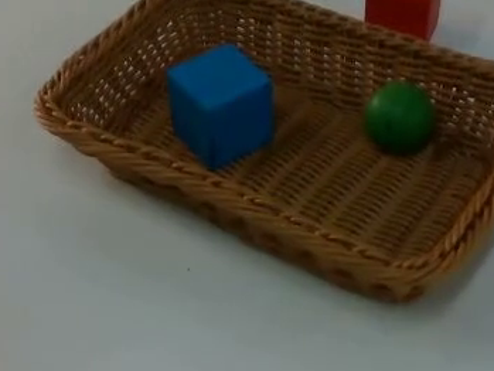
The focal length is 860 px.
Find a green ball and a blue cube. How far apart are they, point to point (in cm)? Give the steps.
Green ball: pixel (401, 108), depth ≈ 54.1 cm
Blue cube: pixel (221, 94), depth ≈ 52.5 cm
Difference across the image ≈ 11.2 cm
Depth difference = 54.1 - 52.5 = 1.6 cm
Distance = sqrt(difference across the image^2 + depth difference^2) = sqrt(11.2^2 + 1.6^2) = 11.3 cm
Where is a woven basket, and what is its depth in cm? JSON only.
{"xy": [381, 224], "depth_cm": 52.4}
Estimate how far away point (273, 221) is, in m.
0.464
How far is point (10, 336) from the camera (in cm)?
49.6
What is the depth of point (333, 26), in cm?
58.0
